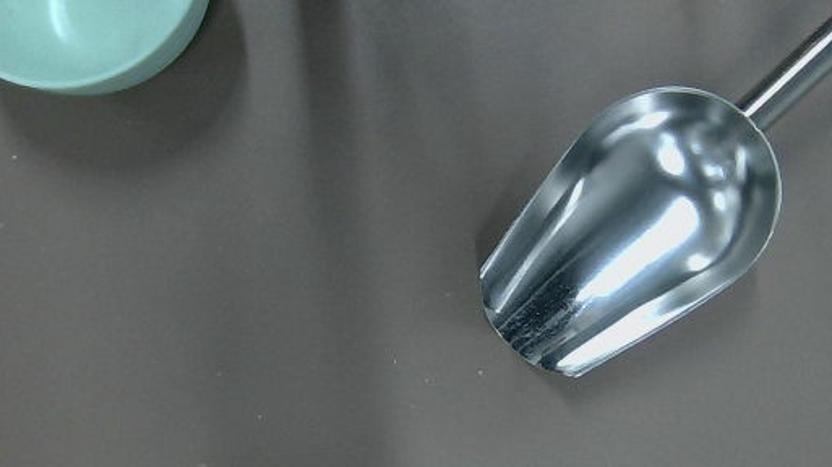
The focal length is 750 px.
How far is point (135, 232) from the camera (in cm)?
39.2
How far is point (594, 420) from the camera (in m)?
0.380
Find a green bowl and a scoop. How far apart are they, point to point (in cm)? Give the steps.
Green bowl: at (64, 2), depth: about 38.9 cm
Scoop: at (633, 226), depth: about 36.1 cm
Gap in the image plane: about 31.2 cm
Depth gap = 38.9 - 36.1 = 2.8 cm
Distance = sqrt(gap in the image plane^2 + depth gap^2) = sqrt(31.2^2 + 2.8^2) = 31.3 cm
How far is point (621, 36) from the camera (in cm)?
38.4
